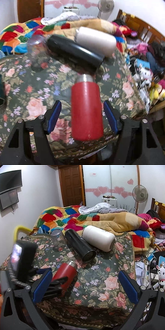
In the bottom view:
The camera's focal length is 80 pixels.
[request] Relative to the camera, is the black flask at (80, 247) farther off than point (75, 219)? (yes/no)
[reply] No
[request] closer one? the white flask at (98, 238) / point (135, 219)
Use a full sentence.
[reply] Between the white flask at (98, 238) and point (135, 219), the one closer to the camera is the white flask at (98, 238).
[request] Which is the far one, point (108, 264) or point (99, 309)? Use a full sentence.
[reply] Of point (108, 264) and point (99, 309), the one farther from the camera is point (108, 264).
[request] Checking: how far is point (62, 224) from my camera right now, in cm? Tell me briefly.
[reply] Along the camera's viewing axis, point (62, 224) is 83.4 cm out.
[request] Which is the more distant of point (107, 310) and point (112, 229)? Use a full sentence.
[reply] Comparing point (107, 310) with point (112, 229), the object at greater depth is point (112, 229).
